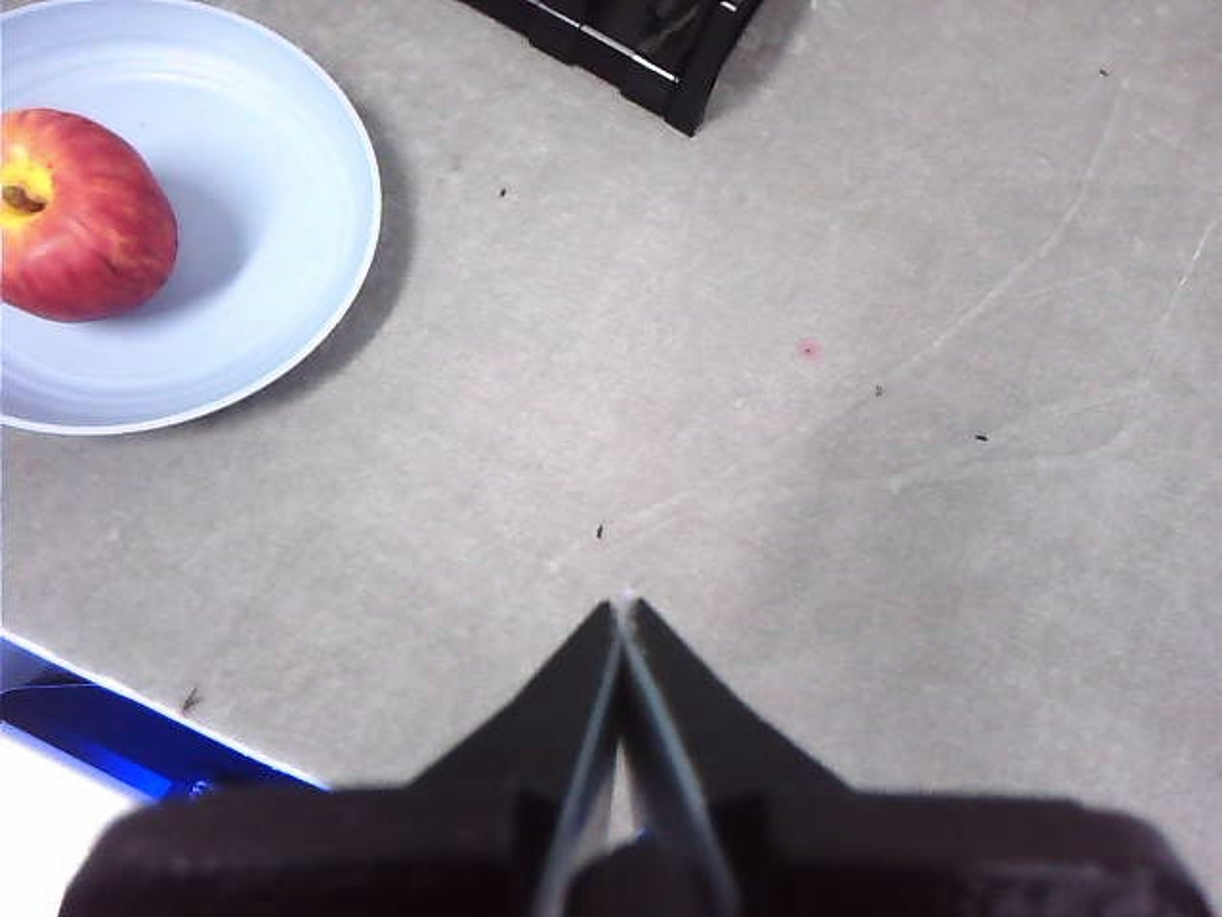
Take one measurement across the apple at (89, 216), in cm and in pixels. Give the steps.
True span ≈ 6.9 cm
Endpoints: (89, 119), (89, 319)
Span in the image = 319 - 119 = 200 px
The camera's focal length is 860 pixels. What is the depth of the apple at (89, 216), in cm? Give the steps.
Distance from the camera = focal length * true span / span in the image = 860 * 6.9 / 200 = 29.7 cm
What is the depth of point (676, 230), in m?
0.413
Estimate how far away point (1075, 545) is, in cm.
39.8
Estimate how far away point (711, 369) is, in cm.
39.4
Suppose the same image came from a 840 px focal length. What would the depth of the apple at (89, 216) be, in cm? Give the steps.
Distance from the camera = focal length * true span / span in the image = 840 * 6.9 / 200 = 29.0 cm
